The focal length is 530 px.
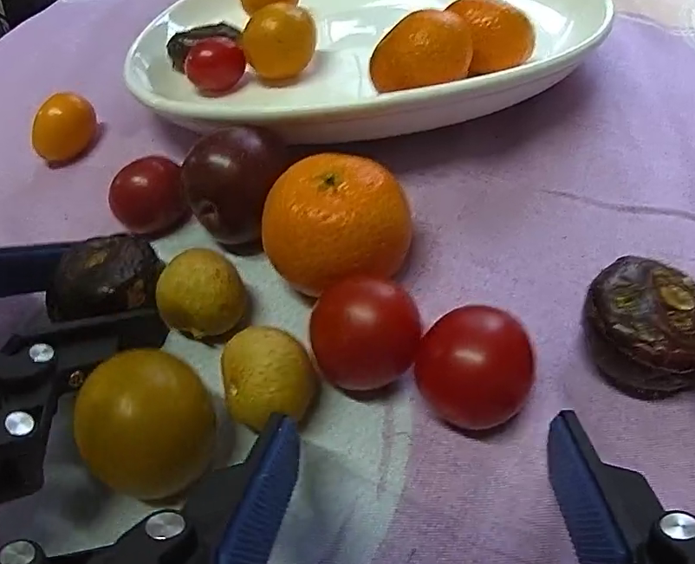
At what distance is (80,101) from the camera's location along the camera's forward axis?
246mm

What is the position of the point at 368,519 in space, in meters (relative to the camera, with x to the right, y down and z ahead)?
(0.004, 0.058, 0.122)

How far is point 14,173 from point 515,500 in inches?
11.65

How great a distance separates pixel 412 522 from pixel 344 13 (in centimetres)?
28.9

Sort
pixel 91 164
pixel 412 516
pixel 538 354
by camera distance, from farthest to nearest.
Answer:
pixel 91 164
pixel 538 354
pixel 412 516

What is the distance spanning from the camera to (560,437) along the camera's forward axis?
0.102 meters

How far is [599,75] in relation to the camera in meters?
0.233

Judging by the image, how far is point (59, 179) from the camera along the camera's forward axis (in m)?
0.245

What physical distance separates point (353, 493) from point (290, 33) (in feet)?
0.653

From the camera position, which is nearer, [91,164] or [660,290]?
[660,290]

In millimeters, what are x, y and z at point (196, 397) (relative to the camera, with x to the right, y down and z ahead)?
(-38, 28, 129)

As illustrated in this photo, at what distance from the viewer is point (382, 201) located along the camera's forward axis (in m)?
0.150

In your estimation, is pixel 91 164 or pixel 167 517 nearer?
pixel 167 517

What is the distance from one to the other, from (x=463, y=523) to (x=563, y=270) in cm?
8.7

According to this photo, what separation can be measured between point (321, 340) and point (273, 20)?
0.169 metres

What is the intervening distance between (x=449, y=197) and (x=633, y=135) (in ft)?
0.300

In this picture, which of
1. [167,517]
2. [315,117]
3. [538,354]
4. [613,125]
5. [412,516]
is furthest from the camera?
[613,125]

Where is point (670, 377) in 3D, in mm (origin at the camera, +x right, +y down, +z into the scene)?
(81, 25, 117)

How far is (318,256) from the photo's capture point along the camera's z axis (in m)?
0.145

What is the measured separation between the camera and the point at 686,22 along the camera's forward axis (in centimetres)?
26.1

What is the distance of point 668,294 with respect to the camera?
0.413 ft

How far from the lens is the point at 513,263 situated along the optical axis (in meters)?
0.166

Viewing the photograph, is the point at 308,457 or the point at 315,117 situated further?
the point at 315,117
